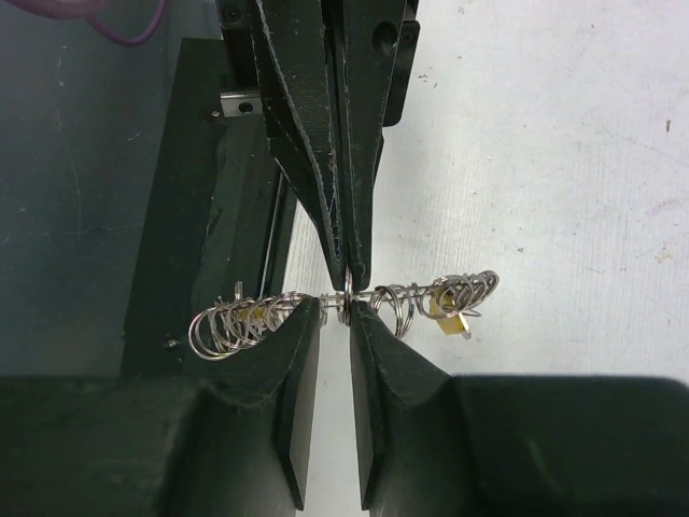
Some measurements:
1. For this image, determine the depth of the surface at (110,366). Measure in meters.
Measured from the camera, the surface at (110,366) is 0.429 m away.
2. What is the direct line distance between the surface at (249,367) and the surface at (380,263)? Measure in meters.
The direct distance between the surface at (249,367) and the surface at (380,263) works out to 0.331 m.
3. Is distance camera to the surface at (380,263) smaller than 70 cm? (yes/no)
yes
